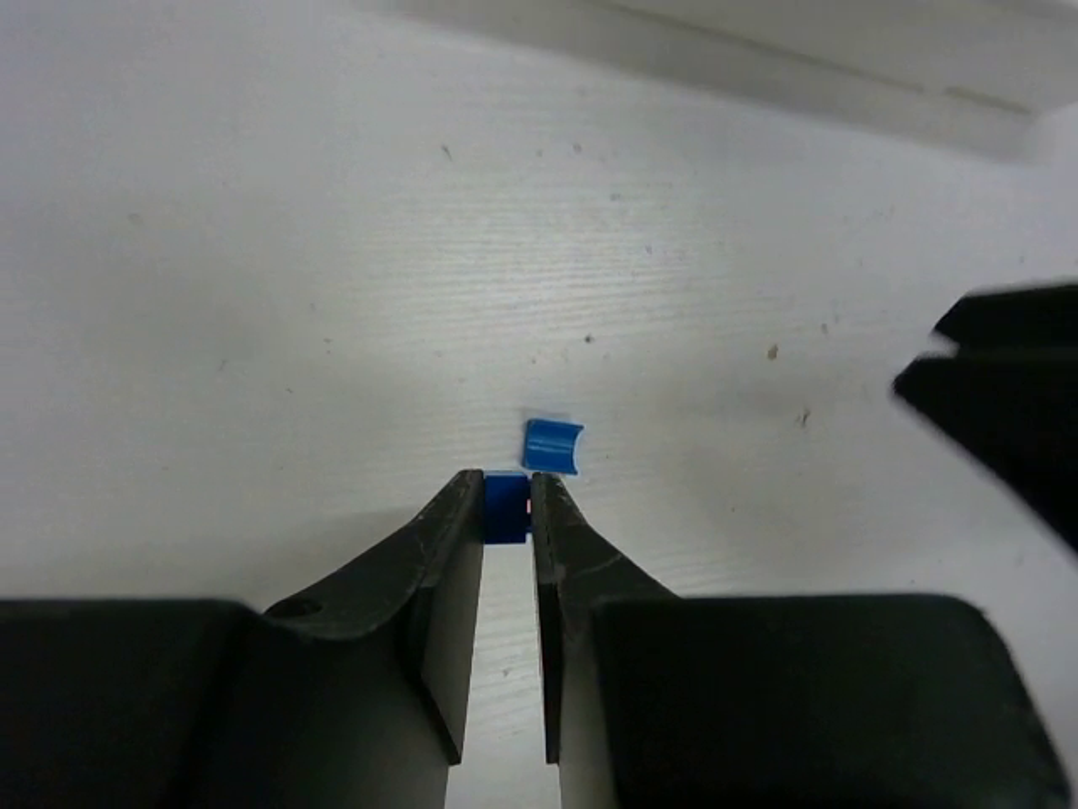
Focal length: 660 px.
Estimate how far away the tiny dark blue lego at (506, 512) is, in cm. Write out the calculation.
Actual size ~ 1.5 cm
Edges: (506, 474), (506, 543)
Size in the image = 543 - 474 = 69 px
Depth = focal length * actual size / size in the image = 660 * 1.5 / 69 = 14.3 cm
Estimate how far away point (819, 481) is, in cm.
24.1
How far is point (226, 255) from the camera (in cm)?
18.4
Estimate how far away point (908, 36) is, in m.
0.220
